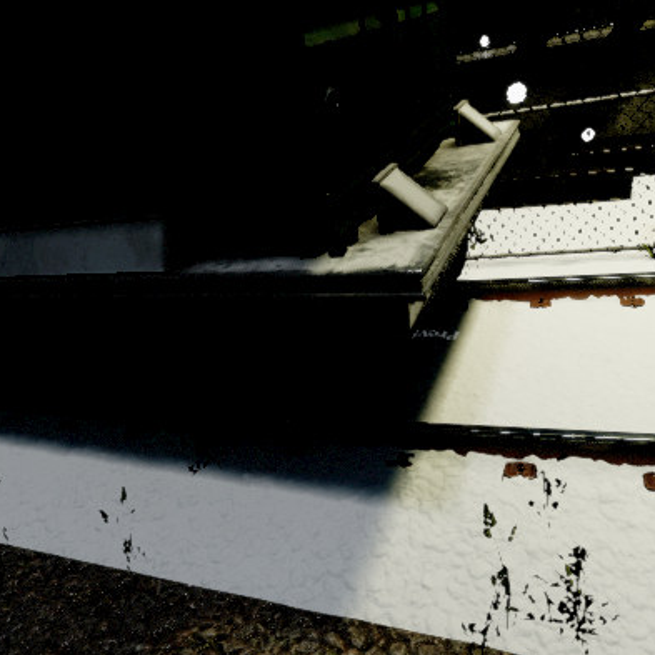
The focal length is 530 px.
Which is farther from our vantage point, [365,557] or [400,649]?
[365,557]

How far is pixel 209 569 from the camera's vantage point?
2969 mm

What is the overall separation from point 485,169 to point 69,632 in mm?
3568

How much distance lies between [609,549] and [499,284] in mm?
2793

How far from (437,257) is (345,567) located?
5.49 feet

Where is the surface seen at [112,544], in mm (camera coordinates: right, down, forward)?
(-1367, 1388, 3298)

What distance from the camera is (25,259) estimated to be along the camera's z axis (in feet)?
10.9

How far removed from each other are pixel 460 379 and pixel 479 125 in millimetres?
1777

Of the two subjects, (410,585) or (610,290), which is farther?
(610,290)

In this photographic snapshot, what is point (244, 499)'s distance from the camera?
329 centimetres

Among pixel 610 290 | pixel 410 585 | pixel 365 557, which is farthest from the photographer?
pixel 610 290

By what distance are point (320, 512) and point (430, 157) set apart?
2.55 meters

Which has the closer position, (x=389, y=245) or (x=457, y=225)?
(x=389, y=245)

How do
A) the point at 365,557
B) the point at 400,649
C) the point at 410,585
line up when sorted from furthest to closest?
the point at 365,557 > the point at 410,585 > the point at 400,649

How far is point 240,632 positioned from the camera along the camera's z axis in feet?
8.40

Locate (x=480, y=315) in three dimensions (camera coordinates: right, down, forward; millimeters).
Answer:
(1353, -82, 4681)

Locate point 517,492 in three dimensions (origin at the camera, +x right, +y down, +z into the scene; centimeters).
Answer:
(106, 92, 282)

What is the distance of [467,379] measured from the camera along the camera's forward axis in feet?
12.8

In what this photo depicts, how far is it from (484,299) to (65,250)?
133 inches

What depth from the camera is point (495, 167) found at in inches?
146

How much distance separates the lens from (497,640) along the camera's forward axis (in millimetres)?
2229

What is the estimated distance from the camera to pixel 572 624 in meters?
2.14

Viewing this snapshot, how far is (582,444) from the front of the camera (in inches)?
114
